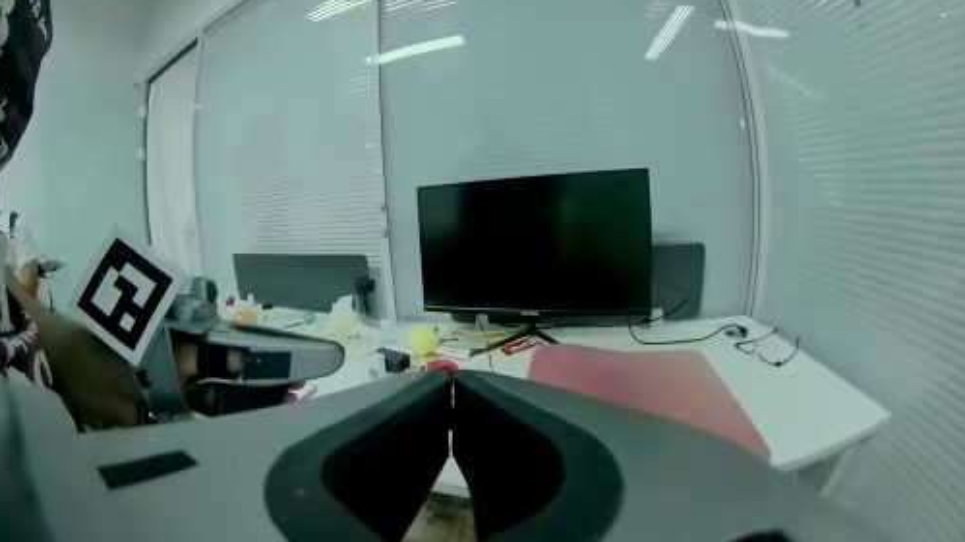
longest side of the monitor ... 60.3 centimeters
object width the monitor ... 37.9 centimeters
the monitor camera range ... 72.7 centimeters
